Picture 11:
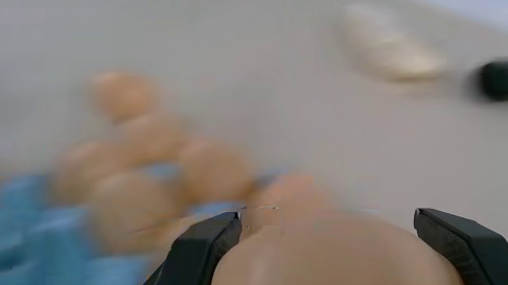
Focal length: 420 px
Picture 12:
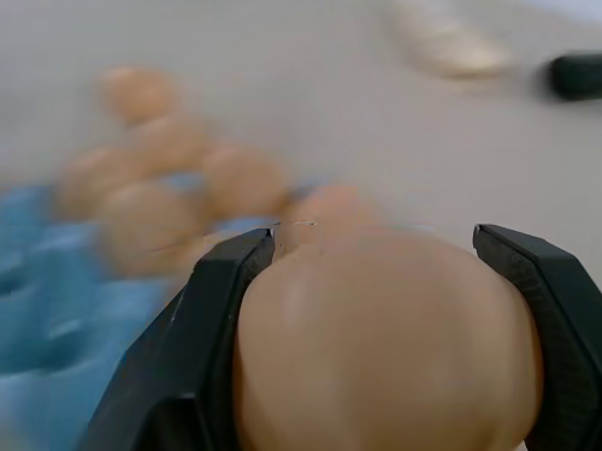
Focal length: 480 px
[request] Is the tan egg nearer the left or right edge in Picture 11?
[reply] left
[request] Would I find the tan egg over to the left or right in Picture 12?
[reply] left
